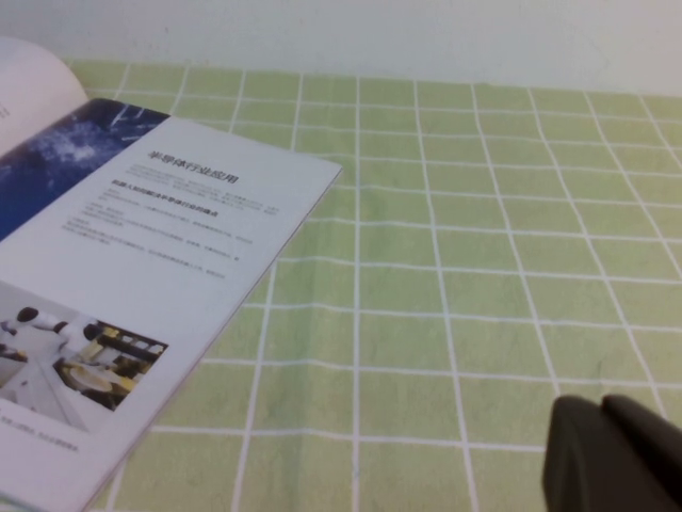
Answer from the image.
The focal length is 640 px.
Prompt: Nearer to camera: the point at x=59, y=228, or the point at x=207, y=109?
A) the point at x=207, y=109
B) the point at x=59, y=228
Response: B

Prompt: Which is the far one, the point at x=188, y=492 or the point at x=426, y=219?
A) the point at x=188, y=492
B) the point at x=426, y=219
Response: B

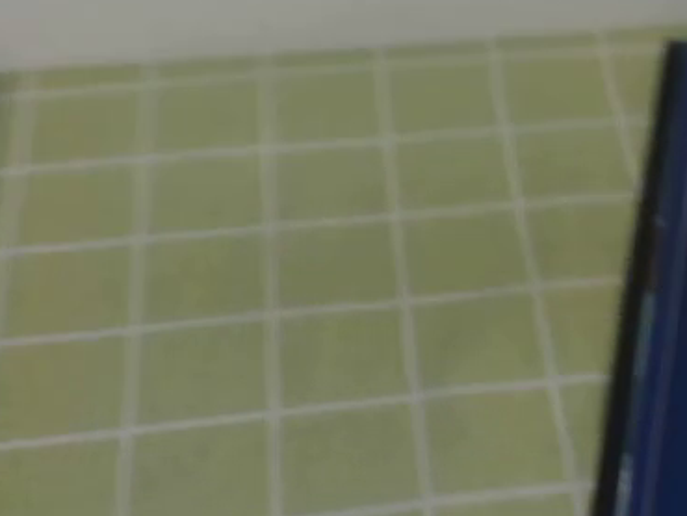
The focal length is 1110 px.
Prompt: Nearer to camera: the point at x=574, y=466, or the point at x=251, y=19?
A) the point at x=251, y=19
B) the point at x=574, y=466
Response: B

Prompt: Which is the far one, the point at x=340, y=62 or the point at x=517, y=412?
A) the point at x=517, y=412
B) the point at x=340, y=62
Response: B

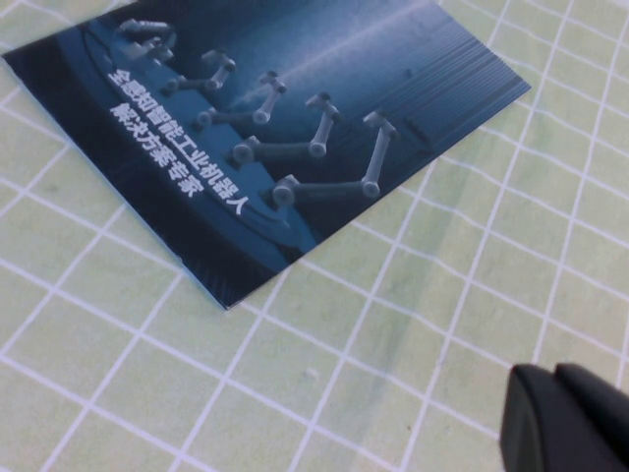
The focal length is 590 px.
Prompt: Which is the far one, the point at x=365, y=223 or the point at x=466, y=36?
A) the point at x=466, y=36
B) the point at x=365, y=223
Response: A

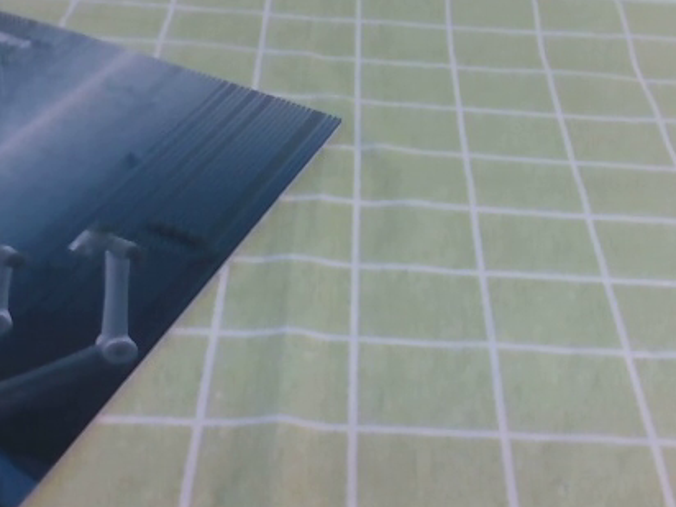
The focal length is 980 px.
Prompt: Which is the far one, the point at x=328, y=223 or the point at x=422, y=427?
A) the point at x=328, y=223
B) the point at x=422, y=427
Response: A

